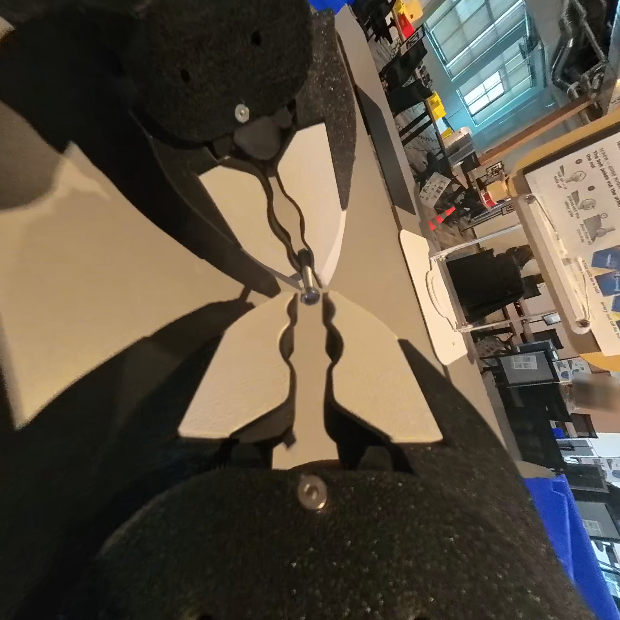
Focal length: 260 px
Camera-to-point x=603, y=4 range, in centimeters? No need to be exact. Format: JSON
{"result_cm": 373}
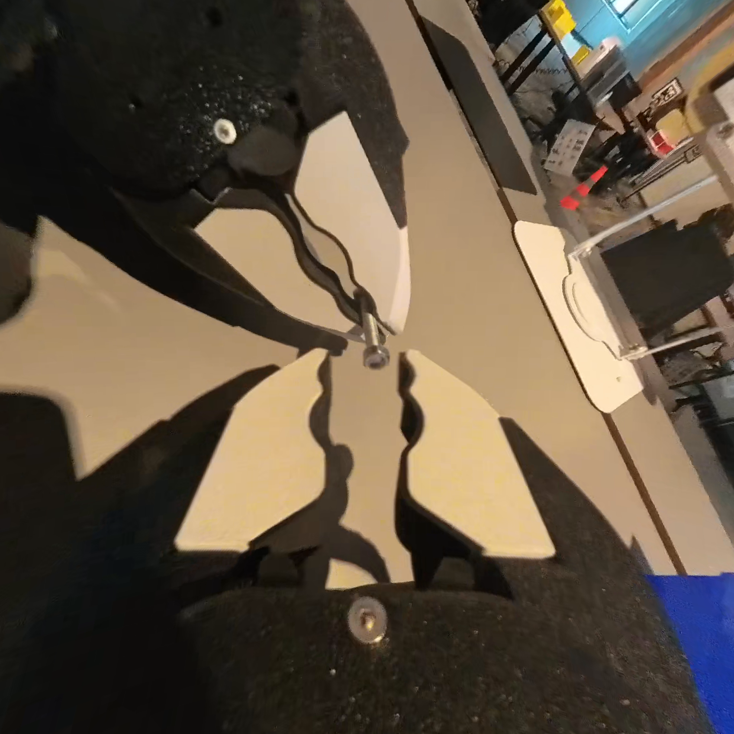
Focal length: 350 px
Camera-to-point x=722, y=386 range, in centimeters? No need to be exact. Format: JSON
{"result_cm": 174}
